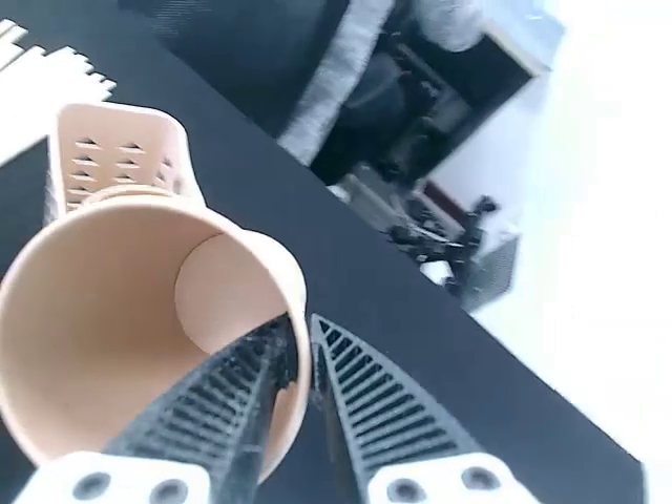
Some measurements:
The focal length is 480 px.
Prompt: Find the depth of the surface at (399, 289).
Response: approximately 0.553m

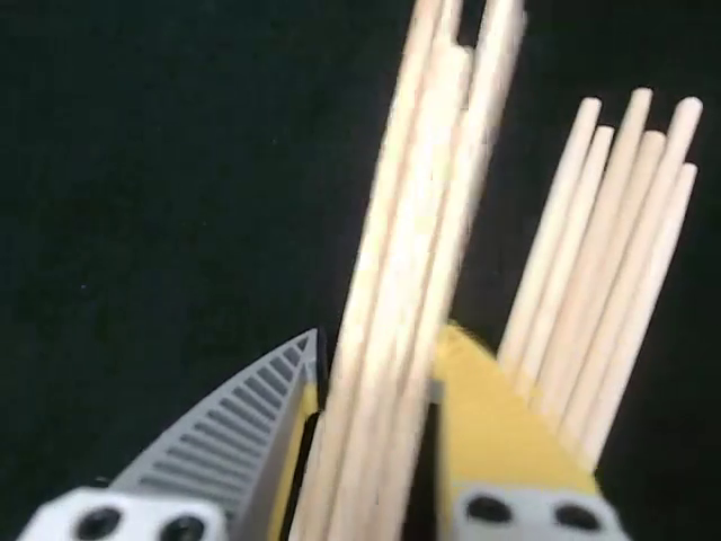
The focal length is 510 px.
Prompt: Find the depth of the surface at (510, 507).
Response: approximately 0.076m

